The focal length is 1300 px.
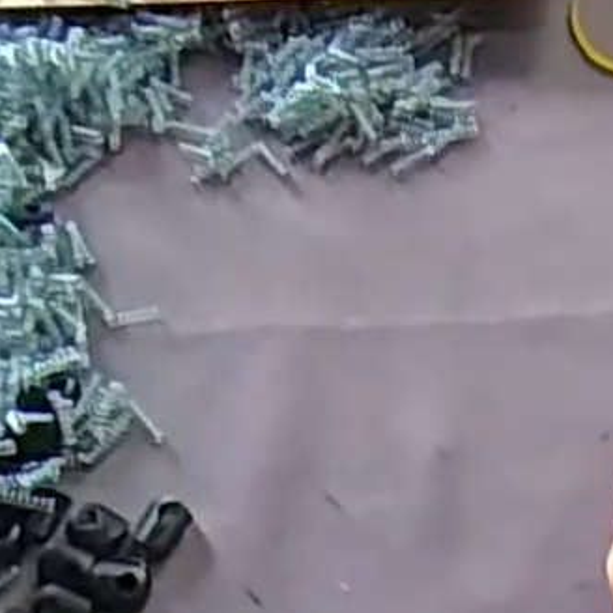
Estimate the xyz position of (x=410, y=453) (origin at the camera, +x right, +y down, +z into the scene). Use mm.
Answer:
(29, 40, 360)

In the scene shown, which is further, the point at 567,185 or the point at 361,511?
the point at 567,185

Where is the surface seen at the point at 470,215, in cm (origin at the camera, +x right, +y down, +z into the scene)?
(5.0, -2.8, 39.5)

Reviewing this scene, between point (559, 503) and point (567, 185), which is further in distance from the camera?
point (567, 185)

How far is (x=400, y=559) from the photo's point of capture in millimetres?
346

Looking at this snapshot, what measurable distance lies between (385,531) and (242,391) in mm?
59

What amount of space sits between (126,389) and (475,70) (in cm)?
15.3

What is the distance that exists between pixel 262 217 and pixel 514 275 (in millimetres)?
81

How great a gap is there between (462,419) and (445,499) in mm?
24

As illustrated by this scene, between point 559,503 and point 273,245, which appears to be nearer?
point 559,503

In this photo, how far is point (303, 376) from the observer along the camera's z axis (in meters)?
0.377

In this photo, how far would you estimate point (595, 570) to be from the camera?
0.338 metres

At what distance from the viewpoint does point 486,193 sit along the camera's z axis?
0.398m

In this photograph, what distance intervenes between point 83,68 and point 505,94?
0.139 metres

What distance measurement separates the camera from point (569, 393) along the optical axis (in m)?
0.365

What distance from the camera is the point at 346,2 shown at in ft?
1.426

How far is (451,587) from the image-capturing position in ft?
1.117

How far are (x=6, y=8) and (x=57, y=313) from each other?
12.4 cm

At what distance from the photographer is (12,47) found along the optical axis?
0.441 meters

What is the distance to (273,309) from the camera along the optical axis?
1.275 ft

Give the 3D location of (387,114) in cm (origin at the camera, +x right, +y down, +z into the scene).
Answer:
(2.6, -6.1, 41.4)
